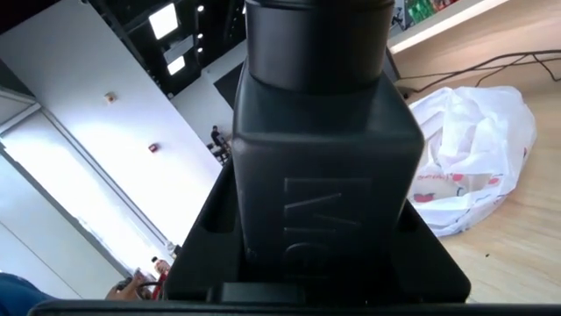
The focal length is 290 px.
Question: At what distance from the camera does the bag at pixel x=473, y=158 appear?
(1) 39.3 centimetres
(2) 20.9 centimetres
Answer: (1)

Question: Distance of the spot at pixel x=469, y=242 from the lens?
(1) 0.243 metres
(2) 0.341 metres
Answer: (2)

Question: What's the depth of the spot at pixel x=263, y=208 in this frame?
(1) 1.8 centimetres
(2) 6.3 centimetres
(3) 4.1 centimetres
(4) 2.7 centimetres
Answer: (2)

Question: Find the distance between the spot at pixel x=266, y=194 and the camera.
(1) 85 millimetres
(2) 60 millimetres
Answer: (2)

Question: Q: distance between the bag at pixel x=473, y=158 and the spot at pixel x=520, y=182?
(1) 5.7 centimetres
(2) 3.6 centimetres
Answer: (1)

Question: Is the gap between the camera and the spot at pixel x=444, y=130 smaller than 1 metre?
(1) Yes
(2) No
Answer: (1)

